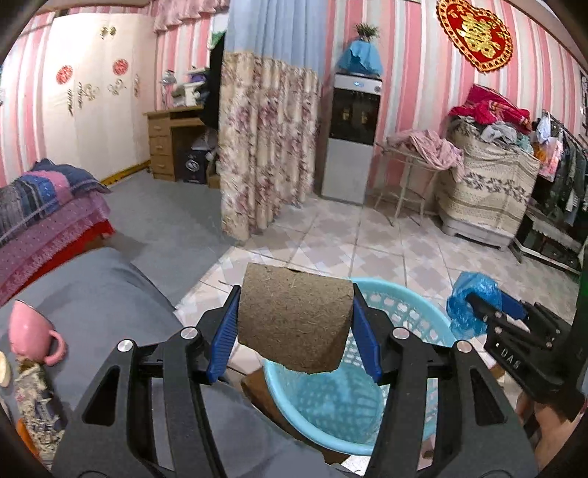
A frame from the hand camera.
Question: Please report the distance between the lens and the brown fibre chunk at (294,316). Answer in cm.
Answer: The brown fibre chunk at (294,316) sits about 9.6 cm away.

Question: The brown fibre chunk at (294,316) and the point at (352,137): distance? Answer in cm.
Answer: They're about 169.7 cm apart.

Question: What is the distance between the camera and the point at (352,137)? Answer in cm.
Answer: About 154.8 cm.

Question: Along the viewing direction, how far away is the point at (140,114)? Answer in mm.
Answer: Roughly 2017 mm.

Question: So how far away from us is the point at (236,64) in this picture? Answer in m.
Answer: The point at (236,64) sits about 0.709 m away.

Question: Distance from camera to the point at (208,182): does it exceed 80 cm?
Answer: Yes.

